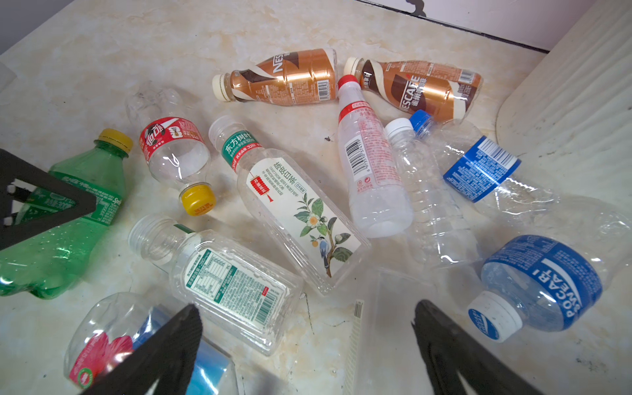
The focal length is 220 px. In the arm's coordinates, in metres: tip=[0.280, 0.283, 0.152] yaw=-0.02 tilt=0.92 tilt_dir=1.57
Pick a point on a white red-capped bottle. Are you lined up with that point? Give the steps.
White red-capped bottle: at (380, 207)
Where the gripper would land if lowered vertically: (308, 308)
Error right in the picture: about 0.066 m
Error up in the picture: about 0.074 m
Picture right, in the arm's axes = (cos(yaw), sin(yaw)) = (cos(-0.02), sin(-0.02)) = (1.000, -0.020)
Picture up, in the arm's axes = (-sin(yaw), cos(yaw)) = (0.020, 1.000)
Move = error right * picture right + error up * picture up = 0.066 * (1.000, -0.020) + 0.074 * (0.020, 1.000) = (0.067, 0.073) m
Target = tip + move = (0.280, 0.283) + (0.067, 0.073) = (0.347, 0.356) m
Distance to move = sqrt(0.067^2 + 0.073^2) = 0.099 m
Lined up (within 0.02 m)? 0.099 >= 0.02, so no
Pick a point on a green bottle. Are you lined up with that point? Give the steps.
Green bottle: at (44, 264)
Where the gripper would land if lowered vertically: (308, 308)
Error right in the picture: about -0.239 m
Error up in the picture: about 0.034 m
Picture right, in the arm's axes = (cos(yaw), sin(yaw)) = (cos(-0.02), sin(-0.02)) = (1.000, -0.020)
Picture up, in the arm's axes = (-sin(yaw), cos(yaw)) = (0.020, 1.000)
Move = error right * picture right + error up * picture up = -0.239 * (1.000, -0.020) + 0.034 * (0.020, 1.000) = (-0.238, 0.039) m
Target = tip + move = (0.280, 0.283) + (-0.238, 0.039) = (0.042, 0.322) m
Distance to move = sqrt((-0.238)^2 + 0.039^2) = 0.241 m
Lined up (within 0.02 m)? 0.241 >= 0.02, so no
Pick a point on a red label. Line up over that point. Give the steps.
Red label: at (168, 129)
Where the gripper would land if lowered vertically: (308, 308)
Error right in the picture: about -0.141 m
Error up in the picture: about 0.154 m
Picture right, in the arm's axes = (cos(yaw), sin(yaw)) = (cos(-0.02), sin(-0.02)) = (1.000, -0.020)
Picture up, in the arm's axes = (-sin(yaw), cos(yaw)) = (0.020, 1.000)
Move = error right * picture right + error up * picture up = -0.141 * (1.000, -0.020) + 0.154 * (0.020, 1.000) = (-0.138, 0.157) m
Target = tip + move = (0.280, 0.283) + (-0.138, 0.157) = (0.142, 0.440) m
Distance to move = sqrt((-0.138)^2 + 0.157^2) = 0.209 m
Already lined up (within 0.02 m)? 0.209 >= 0.02, so no
